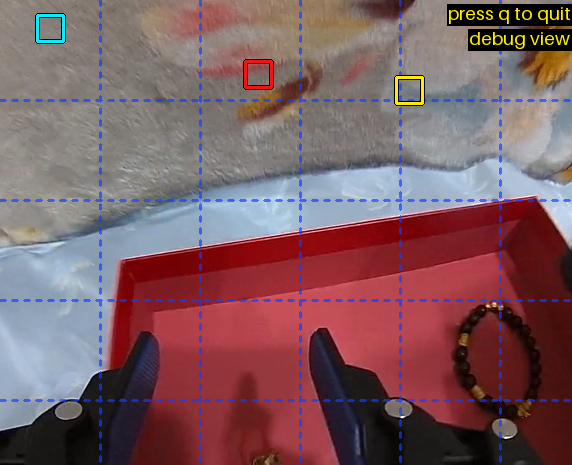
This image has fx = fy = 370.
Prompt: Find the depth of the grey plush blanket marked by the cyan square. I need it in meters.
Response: 0.150 metres

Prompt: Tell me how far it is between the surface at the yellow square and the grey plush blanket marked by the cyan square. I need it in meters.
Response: 0.215 metres

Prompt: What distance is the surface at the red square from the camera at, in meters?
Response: 0.200 metres

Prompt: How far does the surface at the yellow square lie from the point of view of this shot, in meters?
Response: 0.218 metres

